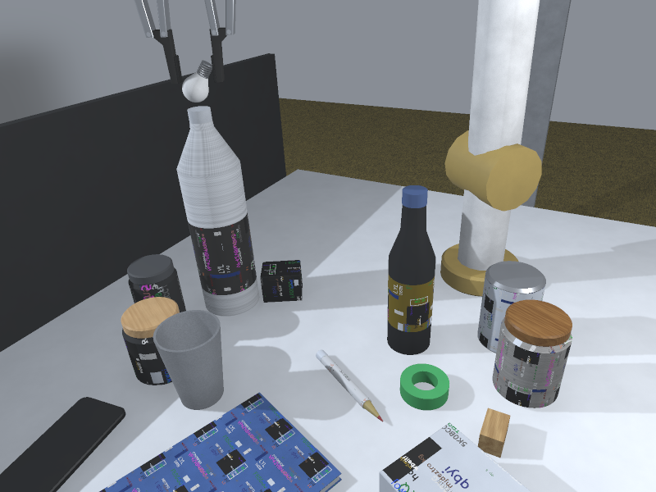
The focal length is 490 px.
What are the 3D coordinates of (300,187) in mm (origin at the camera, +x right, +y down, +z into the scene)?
(-68, -145, 1202)

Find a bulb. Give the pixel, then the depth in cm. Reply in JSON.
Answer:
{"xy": [198, 84], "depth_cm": 51.8}

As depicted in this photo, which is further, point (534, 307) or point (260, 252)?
point (260, 252)

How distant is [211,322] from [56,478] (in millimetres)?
226

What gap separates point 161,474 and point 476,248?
532 mm

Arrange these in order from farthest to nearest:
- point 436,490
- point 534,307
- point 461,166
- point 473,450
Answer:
point 461,166 → point 534,307 → point 473,450 → point 436,490

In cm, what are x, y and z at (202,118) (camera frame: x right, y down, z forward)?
(-16.5, -16.7, 63.8)

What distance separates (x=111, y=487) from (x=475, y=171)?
0.591m

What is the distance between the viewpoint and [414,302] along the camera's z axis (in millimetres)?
621

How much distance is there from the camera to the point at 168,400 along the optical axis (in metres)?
0.614

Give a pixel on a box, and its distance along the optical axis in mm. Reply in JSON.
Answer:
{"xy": [281, 281], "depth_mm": 768}

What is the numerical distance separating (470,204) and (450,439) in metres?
0.377

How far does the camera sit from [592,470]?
1.650 ft

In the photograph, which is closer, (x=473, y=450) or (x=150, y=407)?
(x=473, y=450)

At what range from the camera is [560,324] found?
1.764 ft

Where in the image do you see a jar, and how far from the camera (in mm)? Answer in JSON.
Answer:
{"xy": [532, 353], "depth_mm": 532}

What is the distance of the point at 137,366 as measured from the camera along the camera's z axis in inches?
24.43

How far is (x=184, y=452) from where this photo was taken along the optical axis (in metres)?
0.533

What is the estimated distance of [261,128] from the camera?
1217mm

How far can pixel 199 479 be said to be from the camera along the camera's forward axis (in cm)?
50.3
